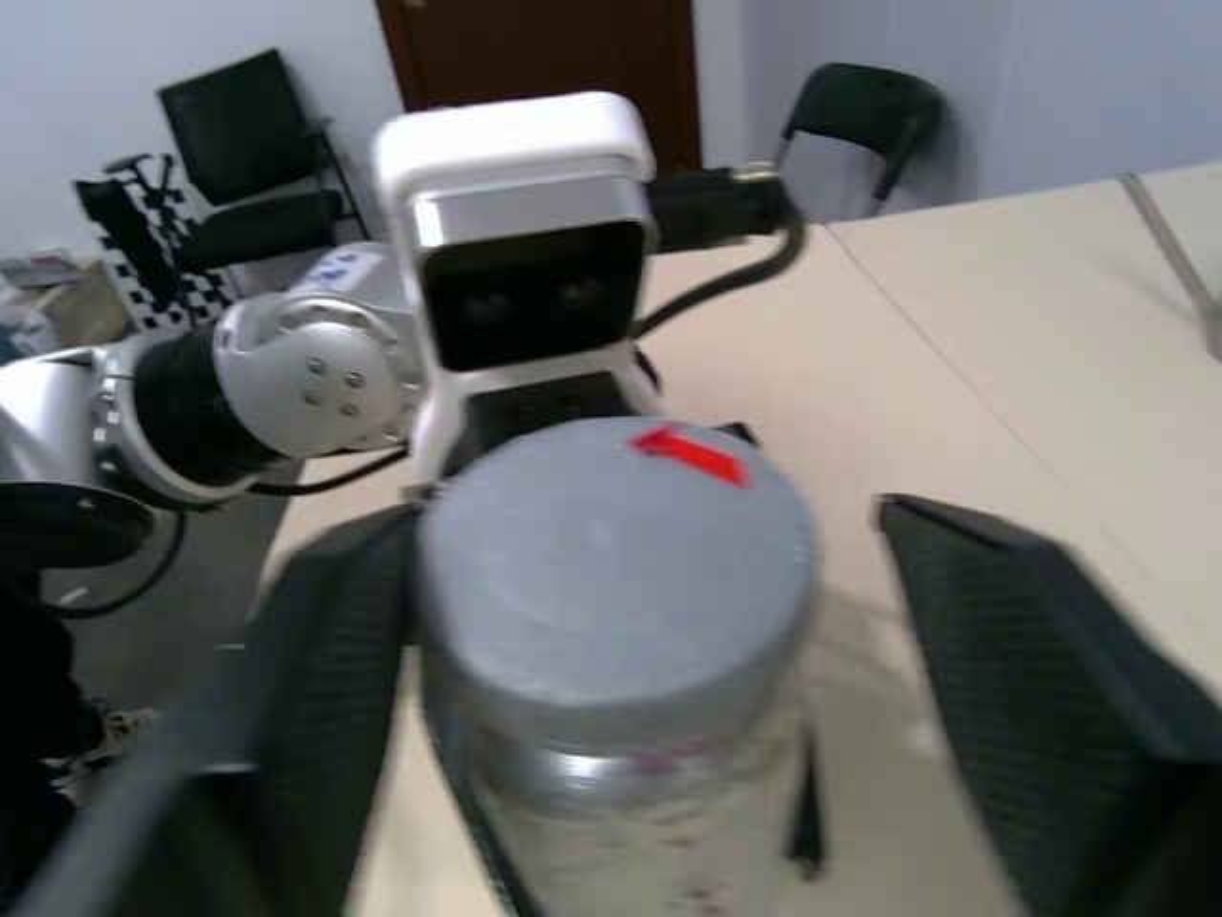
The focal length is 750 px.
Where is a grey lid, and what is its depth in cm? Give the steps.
Position in the image: (617, 597)
Opposite edges: (422, 584), (812, 584)
Size in pixels = 812 - 422 = 390 px
Physical size ≈ 4.4 cm
Depth = focal length · physical size / size in pixels = 750 · 4.4 / 390 = 8.5 cm
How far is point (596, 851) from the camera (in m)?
0.087
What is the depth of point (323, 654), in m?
0.066
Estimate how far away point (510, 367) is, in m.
0.159
